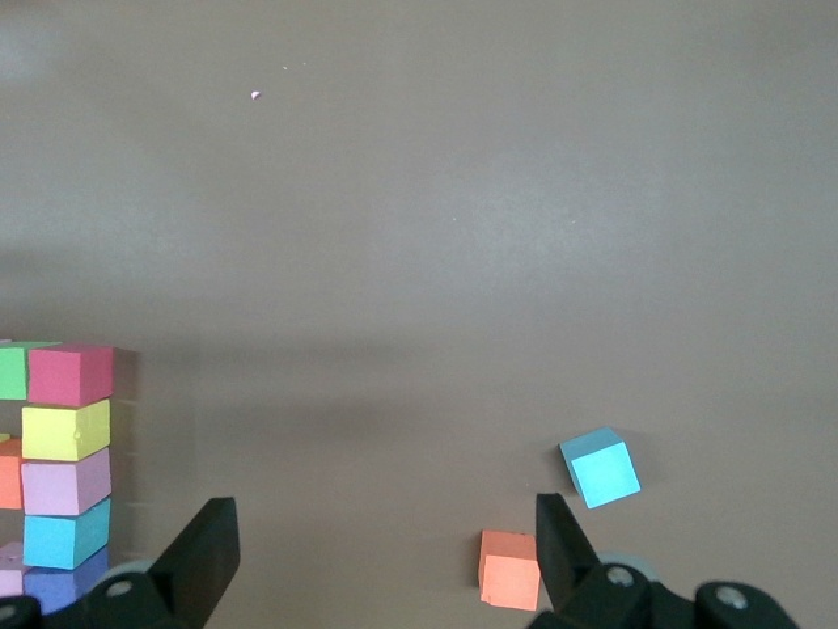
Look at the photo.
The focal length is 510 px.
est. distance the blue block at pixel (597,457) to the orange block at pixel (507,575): 0.17 m.
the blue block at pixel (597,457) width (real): 0.07 m.
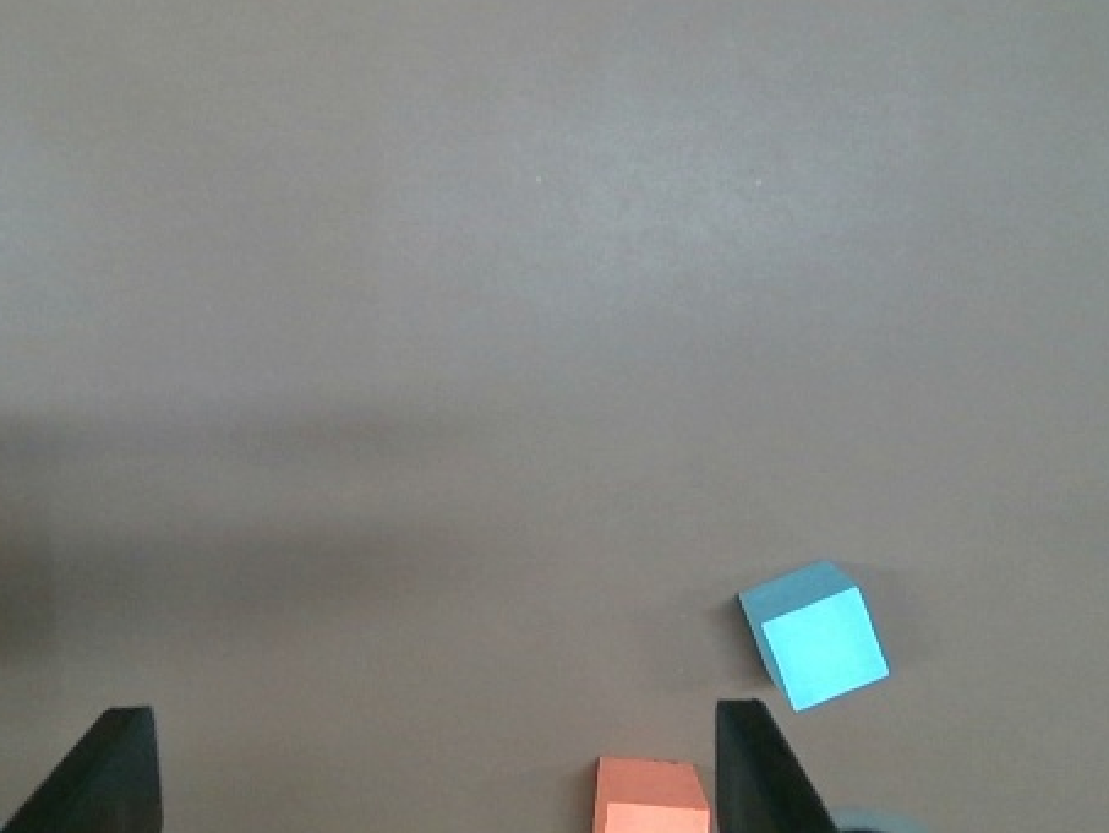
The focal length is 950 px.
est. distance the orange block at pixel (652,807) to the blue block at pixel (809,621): 0.15 m.
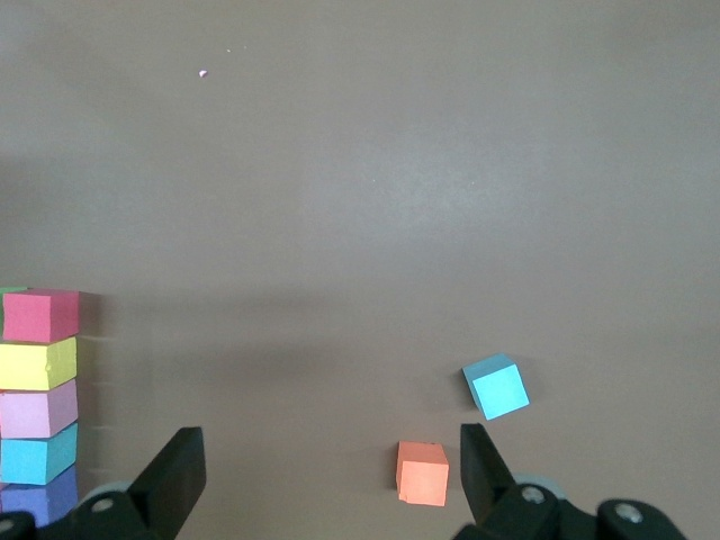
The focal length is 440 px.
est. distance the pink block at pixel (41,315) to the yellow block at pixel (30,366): 0.07 m.
